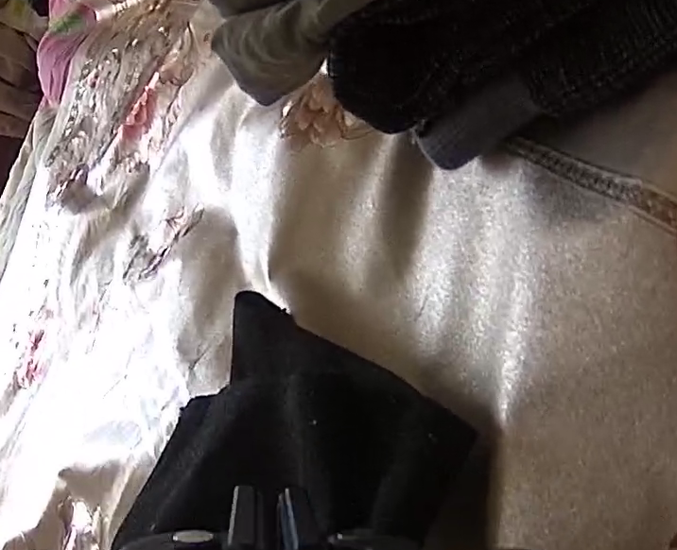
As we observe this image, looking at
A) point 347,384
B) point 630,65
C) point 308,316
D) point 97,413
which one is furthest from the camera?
point 97,413

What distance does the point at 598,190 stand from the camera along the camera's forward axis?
0.516ft

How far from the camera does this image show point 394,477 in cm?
15.5

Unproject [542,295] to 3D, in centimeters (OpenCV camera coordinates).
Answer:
(4.8, 0.4, 16.2)

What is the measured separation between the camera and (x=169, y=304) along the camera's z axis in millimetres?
366

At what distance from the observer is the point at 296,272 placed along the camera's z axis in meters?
0.25

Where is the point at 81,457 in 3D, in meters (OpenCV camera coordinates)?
(-0.149, 0.106, 0.383)

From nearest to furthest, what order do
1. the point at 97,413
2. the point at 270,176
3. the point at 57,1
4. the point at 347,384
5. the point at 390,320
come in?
1. the point at 347,384
2. the point at 390,320
3. the point at 270,176
4. the point at 97,413
5. the point at 57,1

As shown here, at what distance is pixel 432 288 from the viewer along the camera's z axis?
19.9 cm

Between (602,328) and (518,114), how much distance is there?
6.2 cm

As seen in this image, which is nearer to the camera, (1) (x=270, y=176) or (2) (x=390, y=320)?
(2) (x=390, y=320)

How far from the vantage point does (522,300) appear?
0.546 ft

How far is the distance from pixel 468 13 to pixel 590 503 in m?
0.11

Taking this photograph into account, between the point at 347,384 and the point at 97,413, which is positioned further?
the point at 97,413

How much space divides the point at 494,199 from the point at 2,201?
1079 mm

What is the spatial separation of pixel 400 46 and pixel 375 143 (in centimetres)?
7.4

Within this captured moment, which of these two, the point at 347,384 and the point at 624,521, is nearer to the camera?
the point at 624,521

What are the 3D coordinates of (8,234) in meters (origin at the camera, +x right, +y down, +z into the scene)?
(-0.420, -0.058, 0.834)

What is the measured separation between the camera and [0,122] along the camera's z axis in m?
1.88

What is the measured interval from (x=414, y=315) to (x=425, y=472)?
0.06 metres

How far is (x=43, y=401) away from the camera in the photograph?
533mm

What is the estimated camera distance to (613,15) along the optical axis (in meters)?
0.15

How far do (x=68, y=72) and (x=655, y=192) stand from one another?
710mm
